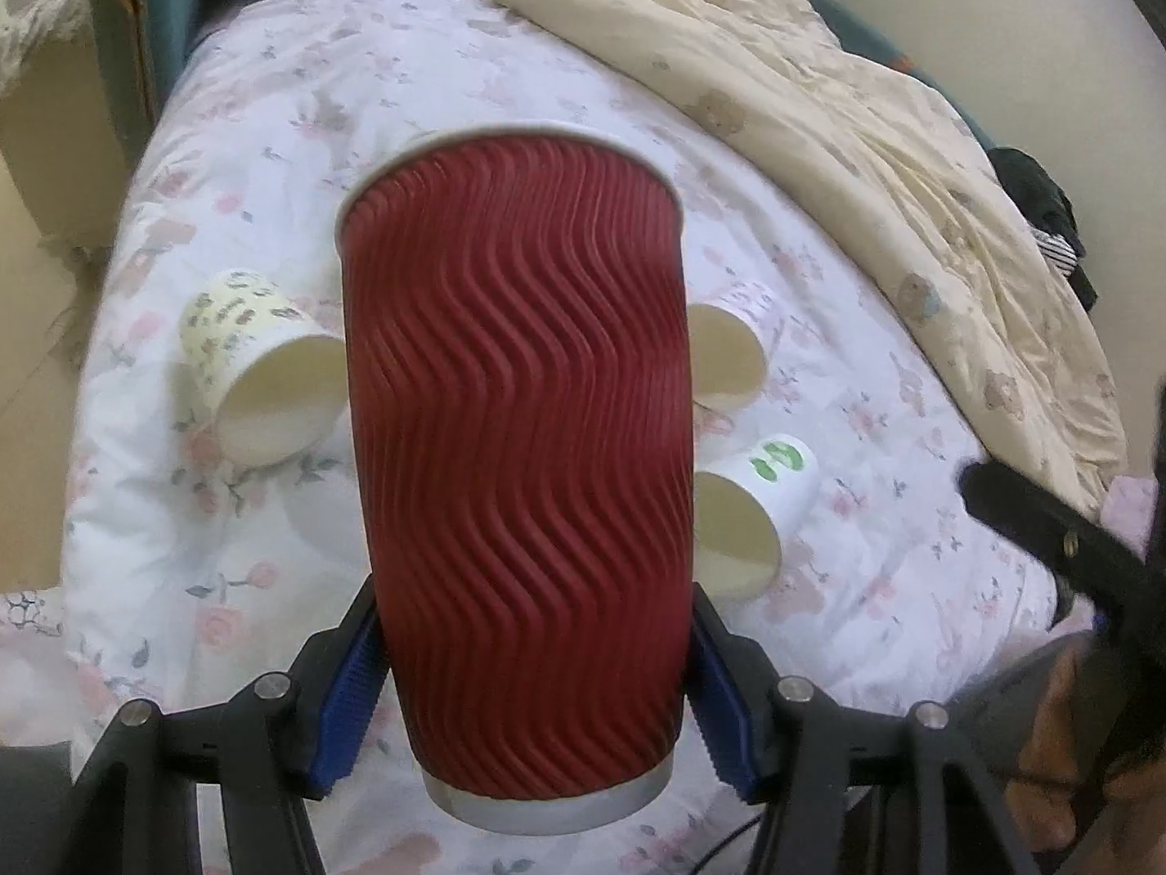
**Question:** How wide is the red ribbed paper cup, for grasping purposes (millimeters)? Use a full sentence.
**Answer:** A gripper closing on the red ribbed paper cup needs an opening of about 63 millimetres.

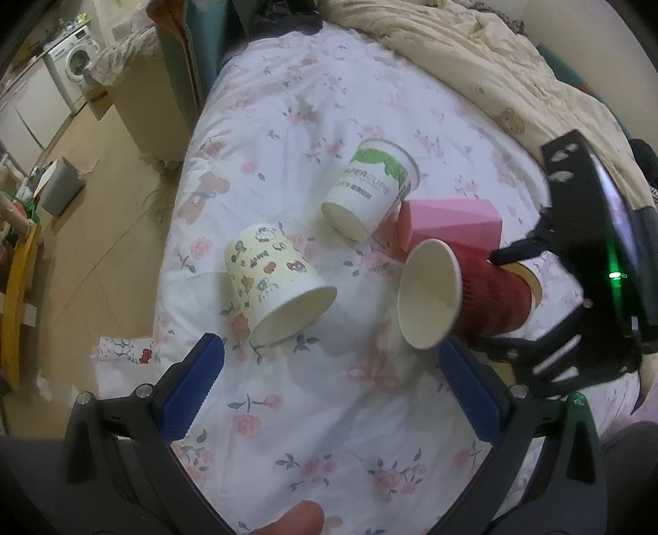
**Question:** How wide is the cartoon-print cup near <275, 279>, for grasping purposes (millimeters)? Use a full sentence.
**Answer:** A gripper closing on the cartoon-print cup near <275, 279> needs an opening of about 58 millimetres.

